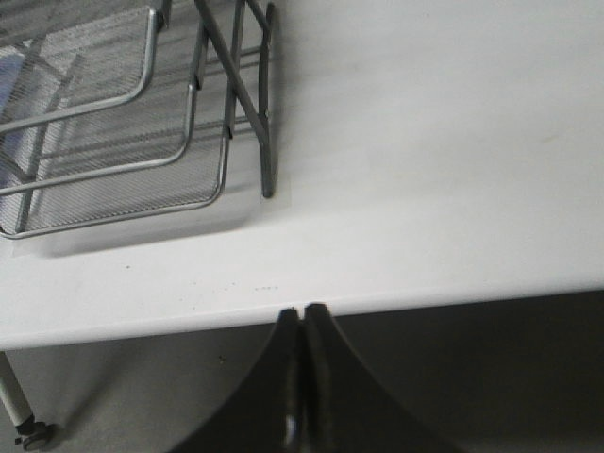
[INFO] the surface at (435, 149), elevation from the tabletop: 0.0 centimetres.
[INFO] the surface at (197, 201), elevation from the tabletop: 4.7 centimetres.
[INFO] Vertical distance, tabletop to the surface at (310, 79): 0.0 centimetres.
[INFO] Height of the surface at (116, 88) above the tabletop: 16.0 centimetres.
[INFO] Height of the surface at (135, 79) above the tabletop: 16.5 centimetres.
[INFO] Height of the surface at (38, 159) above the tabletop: 1.6 centimetres.
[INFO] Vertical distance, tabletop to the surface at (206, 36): 13.2 centimetres.
